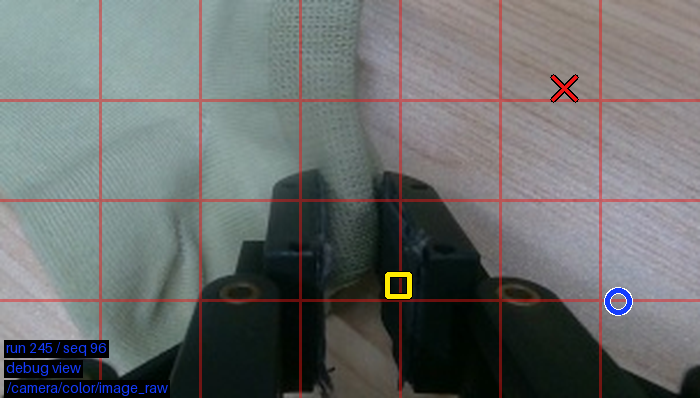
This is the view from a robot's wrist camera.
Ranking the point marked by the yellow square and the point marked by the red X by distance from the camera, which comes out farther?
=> The point marked by the red X
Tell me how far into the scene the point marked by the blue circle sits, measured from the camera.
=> 11.4 cm
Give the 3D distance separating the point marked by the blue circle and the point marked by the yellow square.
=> 5.9 cm
